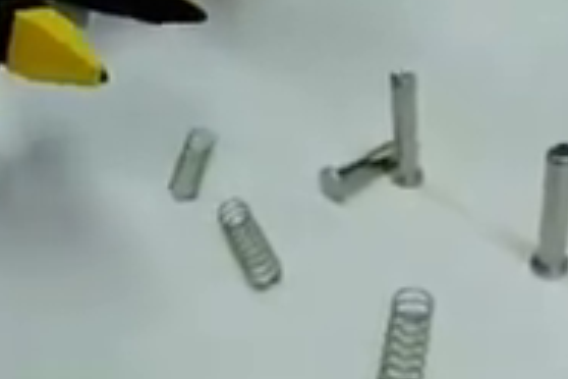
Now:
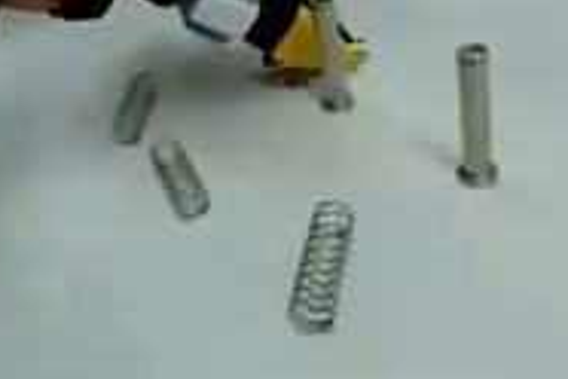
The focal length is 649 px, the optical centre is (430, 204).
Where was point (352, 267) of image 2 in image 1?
[431, 354]
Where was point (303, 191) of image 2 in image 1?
[375, 268]
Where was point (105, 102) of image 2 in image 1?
[162, 153]
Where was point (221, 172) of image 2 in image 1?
[289, 240]
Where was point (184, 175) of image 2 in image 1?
[253, 240]
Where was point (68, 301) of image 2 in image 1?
[134, 363]
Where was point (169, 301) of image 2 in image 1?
[243, 375]
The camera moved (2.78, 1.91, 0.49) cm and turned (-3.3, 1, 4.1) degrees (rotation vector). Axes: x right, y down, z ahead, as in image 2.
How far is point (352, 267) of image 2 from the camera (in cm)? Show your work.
Match in image 1: (431, 354)
Lens distortion: small
Corrected for the turn = (431, 354) rotated by (3.3, -1, -4.1) degrees = (429, 315)
Parallax in x = 429 - 352 = 77 px
Pixels from centre = 429 - 430 = -1 px
Depth = (focal length * move right - pixels from centre * move ahead) / parallax = (649 * 2.78 - (-1) * 0.49) / 77 = (1804.22 - (-0.49)) / 77 = 1804.71 / 77 = 23.4 cm
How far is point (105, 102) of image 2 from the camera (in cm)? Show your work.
Match in image 1: (162, 153)
Lens distortion: too large to triangulate
Estimated depth: about 35.5 cm
